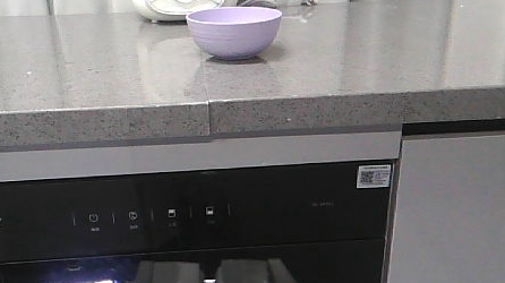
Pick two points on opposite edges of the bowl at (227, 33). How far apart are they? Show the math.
Actual size: about 11.8 cm
Opposite edges: (190, 33), (276, 33)
Apparent size = 276 - 190 = 86 px
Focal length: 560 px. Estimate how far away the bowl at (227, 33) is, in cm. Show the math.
Depth = focal length * actual size / apparent size = 560 * 11.8 / 86 = 76.8 cm
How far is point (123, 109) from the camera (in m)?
0.624
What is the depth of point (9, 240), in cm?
70.0
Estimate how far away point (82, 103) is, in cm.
63.8
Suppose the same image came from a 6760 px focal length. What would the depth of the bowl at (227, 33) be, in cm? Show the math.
Depth = focal length * actual size / apparent size = 6760 * 11.8 / 86 = 927.5 cm
